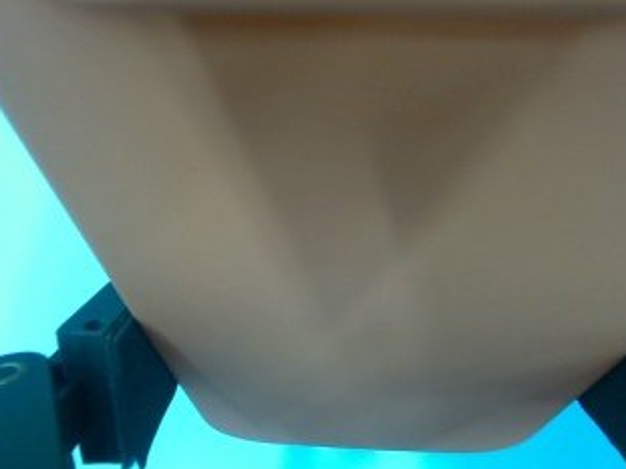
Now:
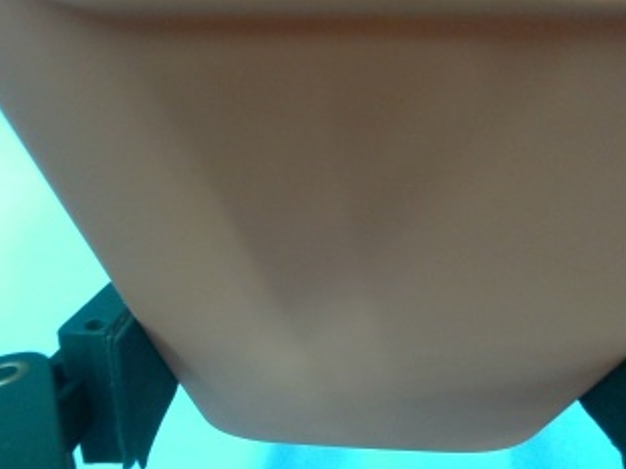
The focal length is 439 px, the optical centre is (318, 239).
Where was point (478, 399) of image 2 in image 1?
[493, 390]
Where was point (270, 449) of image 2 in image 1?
hidden
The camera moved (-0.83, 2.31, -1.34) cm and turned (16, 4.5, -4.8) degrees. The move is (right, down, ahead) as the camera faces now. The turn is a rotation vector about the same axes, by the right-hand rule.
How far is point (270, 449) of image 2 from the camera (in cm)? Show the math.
Match in image 1: hidden, so can't triangulate
Estimated depth ≈ 15.0 cm
